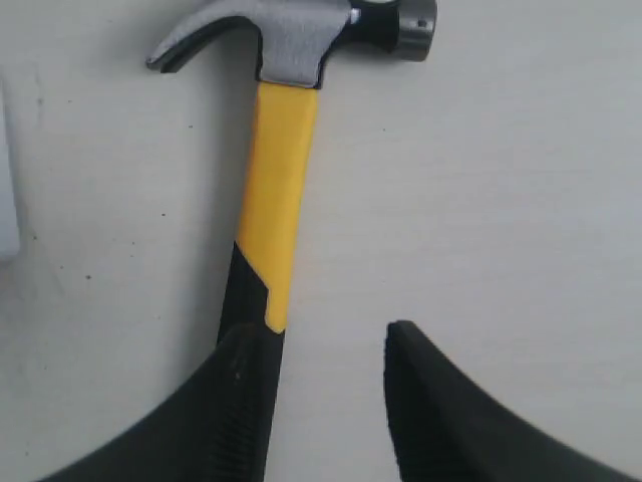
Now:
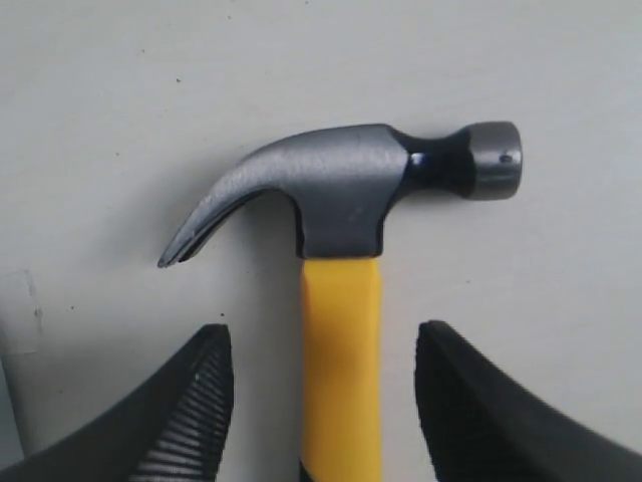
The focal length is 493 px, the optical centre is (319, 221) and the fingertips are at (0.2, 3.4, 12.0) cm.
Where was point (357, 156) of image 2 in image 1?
[312, 0]
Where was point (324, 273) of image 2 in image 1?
[274, 95]
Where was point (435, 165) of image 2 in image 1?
[370, 21]
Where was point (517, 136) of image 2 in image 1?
[434, 7]
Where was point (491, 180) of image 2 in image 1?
[409, 41]
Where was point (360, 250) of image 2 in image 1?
[304, 80]
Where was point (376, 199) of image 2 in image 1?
[322, 39]
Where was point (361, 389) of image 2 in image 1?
[288, 187]
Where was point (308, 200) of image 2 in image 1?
[269, 30]
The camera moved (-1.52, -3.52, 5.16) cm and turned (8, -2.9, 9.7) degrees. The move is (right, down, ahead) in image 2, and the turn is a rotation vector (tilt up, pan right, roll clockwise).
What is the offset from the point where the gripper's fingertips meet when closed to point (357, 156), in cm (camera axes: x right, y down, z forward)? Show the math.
In image 1: (312, 0)
Lens distortion: small
Corrected for the turn = (312, 0) rotated by (-8, 2.9, -9.7) degrees = (307, 80)
Disparity in y = 80 - 156 = -76 px
Pixels from centre = 80 - 221 = -141 px
Depth = (focal length * move down - pixels from centre * move ahead) / disparity = (493 * (-3.52) - (-141) * 5.16) / (-76) = (-1735.36 - (-727.56)) / (-76) = -1007.8 / (-76) = 13.3 cm
Right of the camera = (x - centre x) * depth / focal length = (357 - 319) * 13.3 / 493 = 1.0 cm
Down from the camera = (y - centre y) * depth / focal length = (156 - 221) * 13.3 / 493 = -1.8 cm
From the fingertips = (right, down, depth) - fingertips = (1.0, -1.8, 13.3) - (0.2, 3.4, 12.0) = (0.8, -5.2, 1.3) cm
Between the fingers? no
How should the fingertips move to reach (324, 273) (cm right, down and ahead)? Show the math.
In image 1: (274, 95)
Lens distortion: small
Corrected for the turn = (274, 95) rotated by (-8, 2.9, -9.7) degrees = (286, 173)
Disparity in y = 173 - 273 = -100 px
Pixels from centre = 173 - 221 = -48 px
Depth = (focal length * move down - pixels from centre * move ahead) / disparity = (493 * (-3.52) - (-48) * 5.16) / (-100) = (-1735.36 - (-247.68)) / (-100) = -1487.68 / (-100) = 14.9 cm
Right of the camera = (x - centre x) * depth / focal length = (324 - 319) * 14.9 / 493 = 0.2 cm
Down from the camera = (y - centre y) * depth / focal length = (273 - 221) * 14.9 / 493 = 1.6 cm
From the fingertips = (right, down, depth) - fingertips = (0.2, 1.6, 14.9) - (0.2, 3.4, 12.0) = (0.0, -1.8, 2.9) cm
Between the fingers? no
